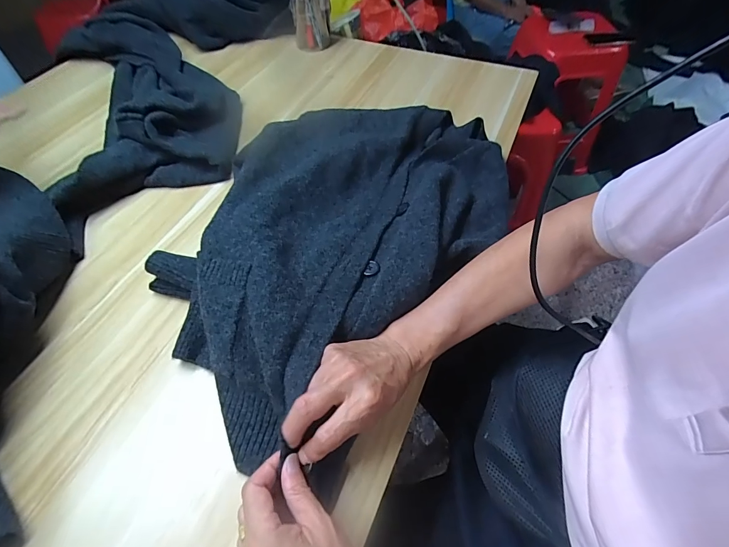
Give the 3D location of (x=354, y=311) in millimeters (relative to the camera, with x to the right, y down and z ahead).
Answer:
(-10, 41, 391)

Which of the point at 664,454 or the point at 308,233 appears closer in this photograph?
the point at 664,454

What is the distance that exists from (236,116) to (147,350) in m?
0.470

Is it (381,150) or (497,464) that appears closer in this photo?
(497,464)

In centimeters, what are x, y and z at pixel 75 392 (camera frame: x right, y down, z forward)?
(-32.3, 13.3, 40.6)

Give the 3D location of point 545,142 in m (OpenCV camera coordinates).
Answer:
(0.577, -0.419, 1.156)

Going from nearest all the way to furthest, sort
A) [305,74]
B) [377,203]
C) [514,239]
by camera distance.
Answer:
[514,239], [377,203], [305,74]

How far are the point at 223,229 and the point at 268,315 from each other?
13.3cm

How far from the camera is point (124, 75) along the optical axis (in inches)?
29.78

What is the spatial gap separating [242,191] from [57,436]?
1.089 feet

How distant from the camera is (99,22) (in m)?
0.825

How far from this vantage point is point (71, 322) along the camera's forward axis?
1.494 feet

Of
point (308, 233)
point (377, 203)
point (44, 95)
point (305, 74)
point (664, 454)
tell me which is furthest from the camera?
point (44, 95)

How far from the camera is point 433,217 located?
436 millimetres

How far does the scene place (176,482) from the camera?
350 mm

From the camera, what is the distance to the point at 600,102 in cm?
129.6

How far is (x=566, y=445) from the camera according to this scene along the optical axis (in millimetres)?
332

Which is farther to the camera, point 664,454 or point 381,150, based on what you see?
point 381,150

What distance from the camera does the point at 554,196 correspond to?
64.09 inches

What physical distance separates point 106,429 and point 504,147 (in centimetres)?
67.5

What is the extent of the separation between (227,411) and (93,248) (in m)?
0.340

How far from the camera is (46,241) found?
46.7 cm

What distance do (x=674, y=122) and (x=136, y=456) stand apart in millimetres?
2064
